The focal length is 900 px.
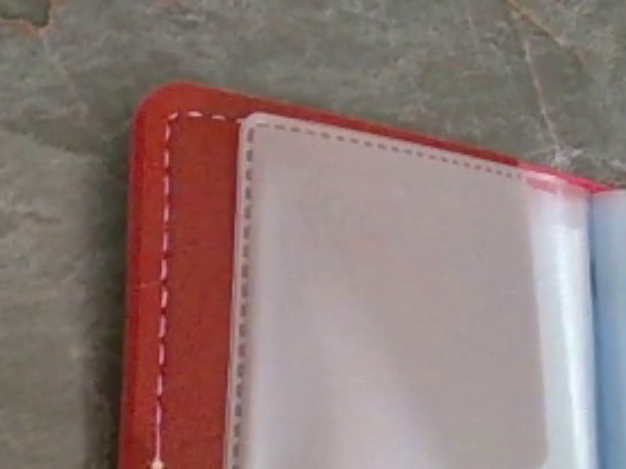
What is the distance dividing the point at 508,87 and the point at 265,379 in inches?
2.65

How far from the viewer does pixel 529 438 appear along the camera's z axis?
0.386 feet

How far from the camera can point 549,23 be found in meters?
0.149

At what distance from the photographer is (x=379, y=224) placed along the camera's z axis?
0.108 metres

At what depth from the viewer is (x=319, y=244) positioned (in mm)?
103

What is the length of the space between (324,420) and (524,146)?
61mm

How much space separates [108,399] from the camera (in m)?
0.093

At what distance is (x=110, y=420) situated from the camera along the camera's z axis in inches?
3.64

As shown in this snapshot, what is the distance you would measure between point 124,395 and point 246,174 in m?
0.028

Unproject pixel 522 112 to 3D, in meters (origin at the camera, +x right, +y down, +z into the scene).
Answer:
(0.032, -0.018, 0.141)

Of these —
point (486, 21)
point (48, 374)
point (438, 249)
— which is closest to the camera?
point (48, 374)

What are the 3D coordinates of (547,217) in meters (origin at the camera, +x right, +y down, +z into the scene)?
(0.032, -0.002, 0.127)

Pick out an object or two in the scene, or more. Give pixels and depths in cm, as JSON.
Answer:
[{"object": "red cover", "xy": [185, 333], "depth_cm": 9.2}]

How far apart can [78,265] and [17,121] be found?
0.053ft

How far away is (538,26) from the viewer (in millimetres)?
147

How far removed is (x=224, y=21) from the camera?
0.110 m

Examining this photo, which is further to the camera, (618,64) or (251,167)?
(618,64)

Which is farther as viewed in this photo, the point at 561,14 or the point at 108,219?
the point at 561,14
